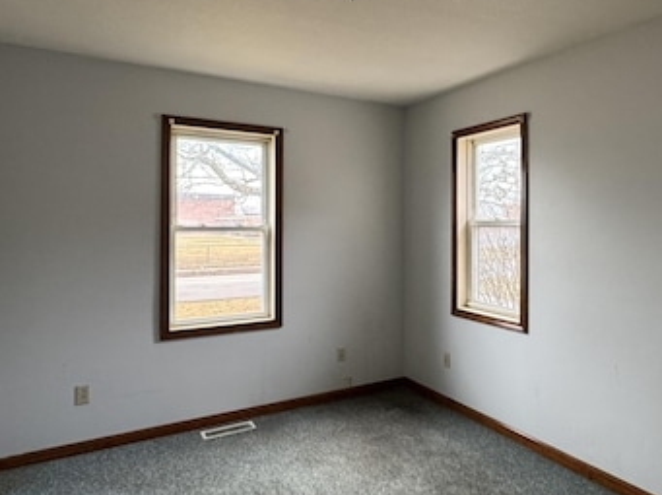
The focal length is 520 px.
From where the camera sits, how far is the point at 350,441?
346 centimetres

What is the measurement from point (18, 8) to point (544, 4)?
8.28ft

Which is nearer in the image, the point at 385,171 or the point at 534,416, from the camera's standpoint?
the point at 534,416

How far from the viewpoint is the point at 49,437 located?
3.49 metres

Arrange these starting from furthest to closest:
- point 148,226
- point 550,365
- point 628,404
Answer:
1. point 148,226
2. point 550,365
3. point 628,404

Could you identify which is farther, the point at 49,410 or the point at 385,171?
the point at 385,171

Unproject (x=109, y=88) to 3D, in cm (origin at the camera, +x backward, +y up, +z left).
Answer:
(-354, 102, 135)

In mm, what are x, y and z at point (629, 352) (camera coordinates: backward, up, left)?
(-2511, -543, -1551)

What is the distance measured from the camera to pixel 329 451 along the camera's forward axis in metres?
3.33

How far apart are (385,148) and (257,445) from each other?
2.43m

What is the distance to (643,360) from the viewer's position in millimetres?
2438

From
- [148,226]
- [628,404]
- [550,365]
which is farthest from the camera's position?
[148,226]

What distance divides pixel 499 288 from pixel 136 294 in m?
2.41

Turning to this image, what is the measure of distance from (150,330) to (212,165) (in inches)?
46.9

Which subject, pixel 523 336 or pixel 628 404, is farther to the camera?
pixel 523 336

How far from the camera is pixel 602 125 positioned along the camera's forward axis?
263 centimetres

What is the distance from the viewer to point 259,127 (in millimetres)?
3905

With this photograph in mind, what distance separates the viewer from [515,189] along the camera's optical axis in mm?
3391

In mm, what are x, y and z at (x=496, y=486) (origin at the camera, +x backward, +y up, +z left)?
(-2763, -1276, -901)

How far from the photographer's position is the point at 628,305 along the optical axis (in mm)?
2515

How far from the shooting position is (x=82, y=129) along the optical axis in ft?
11.5

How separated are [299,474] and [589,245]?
2.06 metres

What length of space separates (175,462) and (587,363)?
95.7 inches
